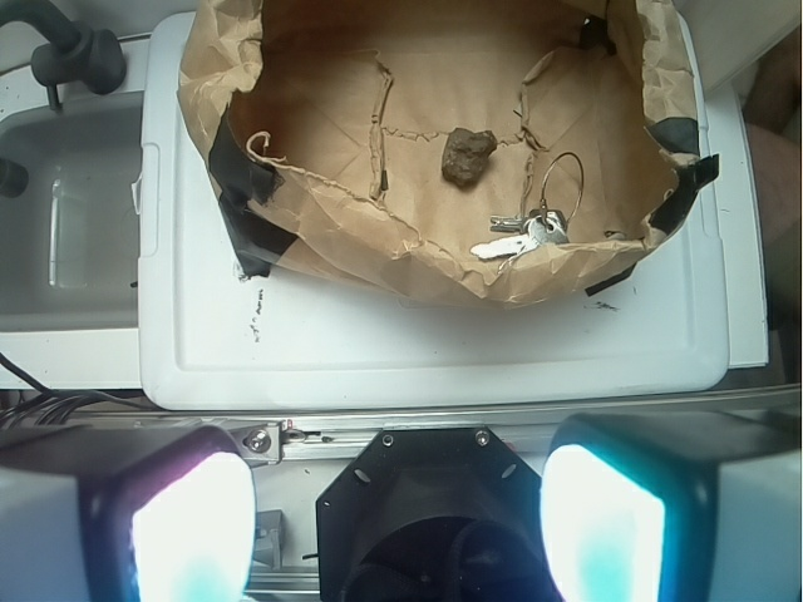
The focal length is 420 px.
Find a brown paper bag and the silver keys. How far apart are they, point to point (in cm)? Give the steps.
Brown paper bag: pixel (378, 257), depth ≈ 17.1 cm
Silver keys: pixel (526, 237), depth ≈ 28.2 cm
Offset across the image ≈ 10.4 cm
Depth offset = 28.2 - 17.1 = 11.1 cm
Distance = sqrt(offset across the image^2 + depth offset^2) = sqrt(10.4^2 + 11.1^2) = 15.2 cm
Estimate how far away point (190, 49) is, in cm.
19.2
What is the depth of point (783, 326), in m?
0.28
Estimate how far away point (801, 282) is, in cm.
28.3
